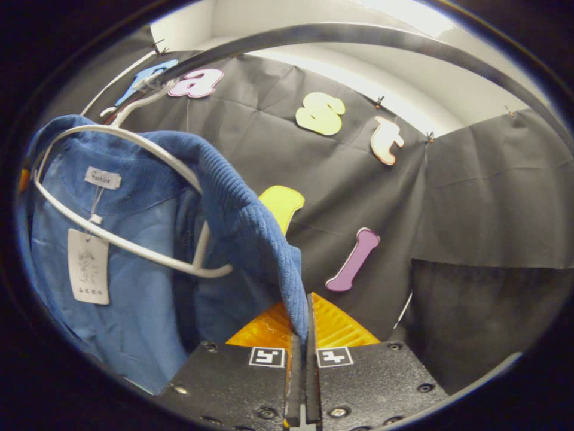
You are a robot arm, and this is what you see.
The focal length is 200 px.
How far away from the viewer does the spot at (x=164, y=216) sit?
5.3 in.
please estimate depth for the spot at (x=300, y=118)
25.5 in.
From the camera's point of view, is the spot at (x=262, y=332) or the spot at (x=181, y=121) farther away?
The spot at (x=181, y=121).
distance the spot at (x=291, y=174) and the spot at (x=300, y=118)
10.7 in.
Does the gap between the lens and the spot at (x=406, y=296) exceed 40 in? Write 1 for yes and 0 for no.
0
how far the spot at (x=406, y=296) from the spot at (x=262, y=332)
35.4 in.
